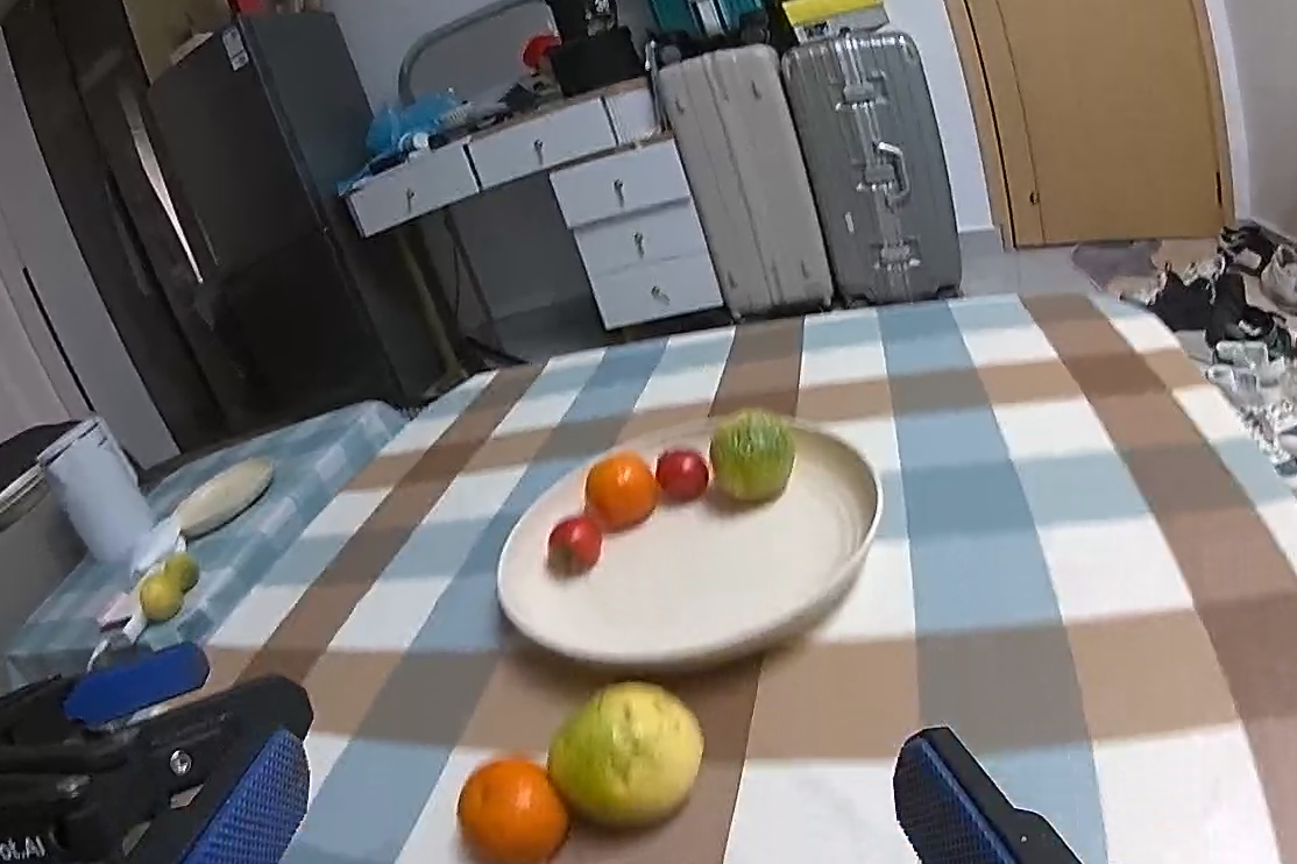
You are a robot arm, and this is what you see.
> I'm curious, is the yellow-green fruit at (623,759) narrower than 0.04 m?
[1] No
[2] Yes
1
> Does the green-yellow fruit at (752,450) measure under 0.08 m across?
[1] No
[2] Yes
2
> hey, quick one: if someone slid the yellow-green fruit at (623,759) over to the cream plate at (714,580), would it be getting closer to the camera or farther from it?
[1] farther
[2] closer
1
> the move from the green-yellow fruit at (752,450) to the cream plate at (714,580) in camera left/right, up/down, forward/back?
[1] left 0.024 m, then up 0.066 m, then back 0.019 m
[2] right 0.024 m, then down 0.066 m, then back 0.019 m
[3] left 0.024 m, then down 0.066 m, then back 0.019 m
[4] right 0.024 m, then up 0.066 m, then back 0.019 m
3
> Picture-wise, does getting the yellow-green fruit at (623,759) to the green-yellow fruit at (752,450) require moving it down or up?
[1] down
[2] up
2
